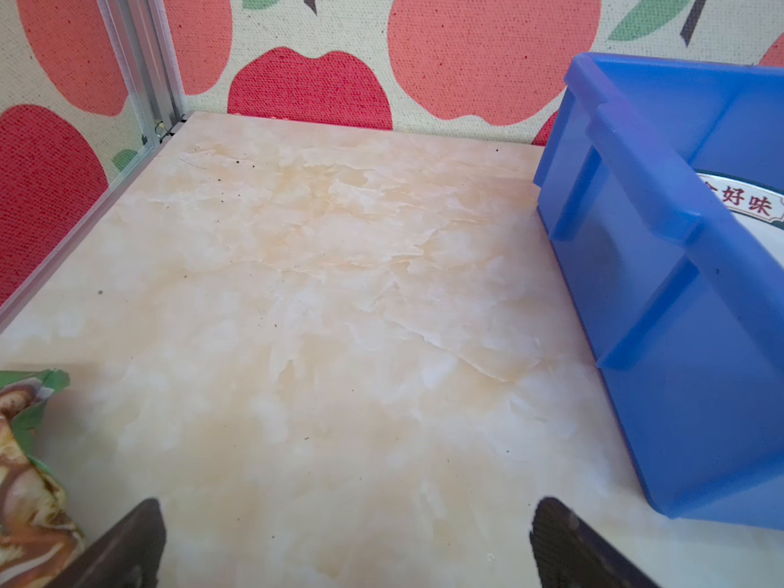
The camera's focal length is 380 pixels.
the blue bin at x=759, y=413 lateral offset - 13 centimetres to the right
